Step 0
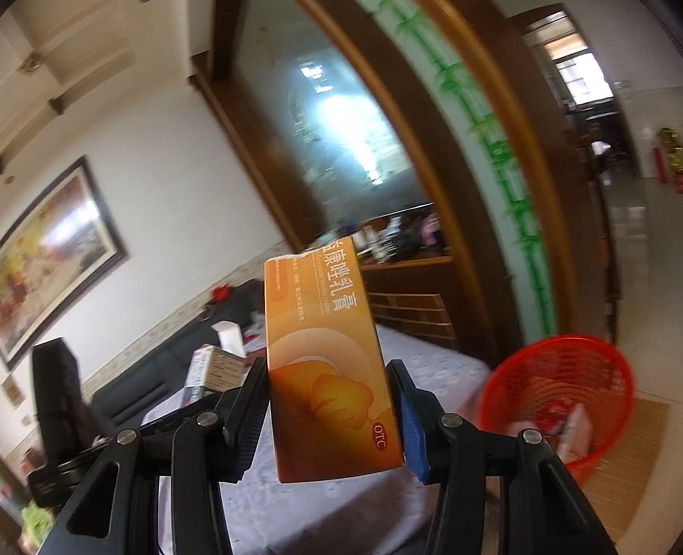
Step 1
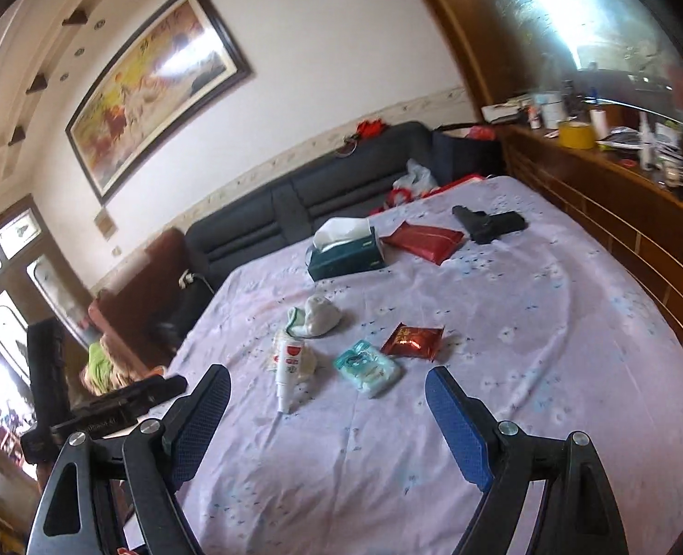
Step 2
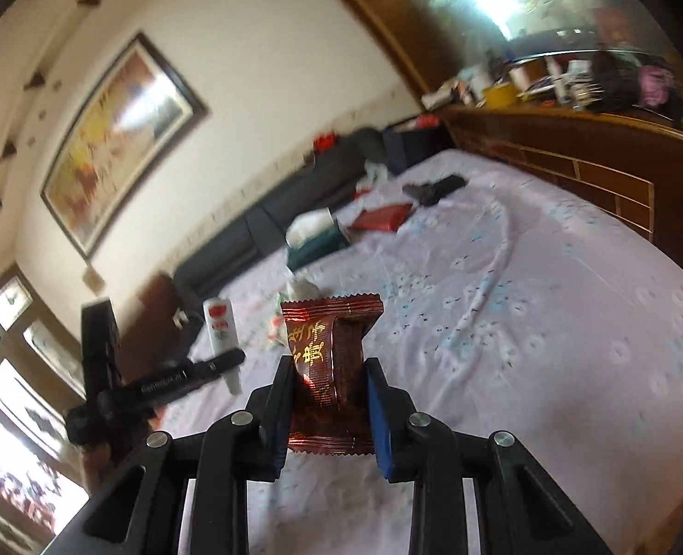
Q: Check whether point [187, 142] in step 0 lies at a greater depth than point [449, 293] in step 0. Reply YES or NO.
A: YES.
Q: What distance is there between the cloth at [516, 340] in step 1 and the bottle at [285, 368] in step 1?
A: I'd say 290 mm.
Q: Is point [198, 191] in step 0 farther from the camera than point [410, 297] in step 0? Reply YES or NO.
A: YES.
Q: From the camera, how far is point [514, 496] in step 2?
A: Somewhere near 42 mm.
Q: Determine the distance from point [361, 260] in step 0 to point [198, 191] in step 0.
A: Straight line: 1575 mm.
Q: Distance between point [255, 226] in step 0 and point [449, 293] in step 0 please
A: Estimated: 1746 mm.
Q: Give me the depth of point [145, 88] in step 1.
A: It's about 1385 mm away.
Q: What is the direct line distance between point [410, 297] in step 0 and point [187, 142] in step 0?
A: That's roughly 2059 mm.
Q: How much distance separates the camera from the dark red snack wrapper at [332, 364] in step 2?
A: About 101 mm from the camera.
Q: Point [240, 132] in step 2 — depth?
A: 1610 mm, roughly.
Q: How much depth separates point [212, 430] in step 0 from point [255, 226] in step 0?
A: Roughly 2049 mm.
